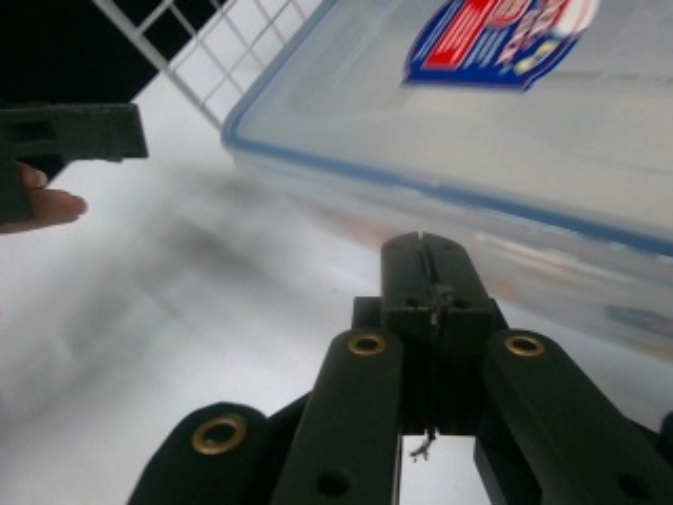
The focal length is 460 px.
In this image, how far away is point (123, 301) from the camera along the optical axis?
0.982 ft

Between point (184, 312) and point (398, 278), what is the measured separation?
20.3 cm

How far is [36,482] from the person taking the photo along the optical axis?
0.815 ft

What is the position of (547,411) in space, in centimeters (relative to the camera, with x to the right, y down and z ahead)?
(2.7, 2.0, 5.7)

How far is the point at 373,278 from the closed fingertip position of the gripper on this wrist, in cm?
10.4

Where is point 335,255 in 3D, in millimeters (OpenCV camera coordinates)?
(0, 2, 234)

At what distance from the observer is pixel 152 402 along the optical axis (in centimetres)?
24.0

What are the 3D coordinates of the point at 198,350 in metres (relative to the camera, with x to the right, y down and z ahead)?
(-0.071, 0.051, 0.245)

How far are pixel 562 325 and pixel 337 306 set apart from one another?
0.099 meters

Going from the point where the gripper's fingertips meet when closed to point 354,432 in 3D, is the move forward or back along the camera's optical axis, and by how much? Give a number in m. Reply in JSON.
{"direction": "back", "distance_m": 0.055}

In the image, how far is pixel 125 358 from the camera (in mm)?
268

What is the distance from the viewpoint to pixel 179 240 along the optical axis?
0.306 metres

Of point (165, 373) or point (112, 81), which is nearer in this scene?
point (165, 373)

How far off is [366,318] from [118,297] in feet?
0.848

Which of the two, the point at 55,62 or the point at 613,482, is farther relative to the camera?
the point at 55,62

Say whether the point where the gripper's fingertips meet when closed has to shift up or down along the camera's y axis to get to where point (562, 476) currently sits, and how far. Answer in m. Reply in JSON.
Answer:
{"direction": "down", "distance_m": 0.018}

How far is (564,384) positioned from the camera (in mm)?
62

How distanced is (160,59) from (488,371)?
0.897ft

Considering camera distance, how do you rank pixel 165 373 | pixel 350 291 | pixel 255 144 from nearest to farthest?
pixel 255 144 → pixel 350 291 → pixel 165 373

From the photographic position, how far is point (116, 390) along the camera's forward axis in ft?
0.844

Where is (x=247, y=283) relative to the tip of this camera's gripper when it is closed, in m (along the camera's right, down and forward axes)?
(-0.066, 0.010, 0.143)

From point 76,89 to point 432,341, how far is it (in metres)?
0.518

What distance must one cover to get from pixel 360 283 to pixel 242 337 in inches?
2.64

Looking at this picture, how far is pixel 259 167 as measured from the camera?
7.70 inches

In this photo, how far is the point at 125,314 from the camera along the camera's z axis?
0.953 ft

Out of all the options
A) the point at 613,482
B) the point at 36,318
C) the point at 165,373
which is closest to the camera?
the point at 613,482

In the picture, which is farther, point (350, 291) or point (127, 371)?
point (127, 371)
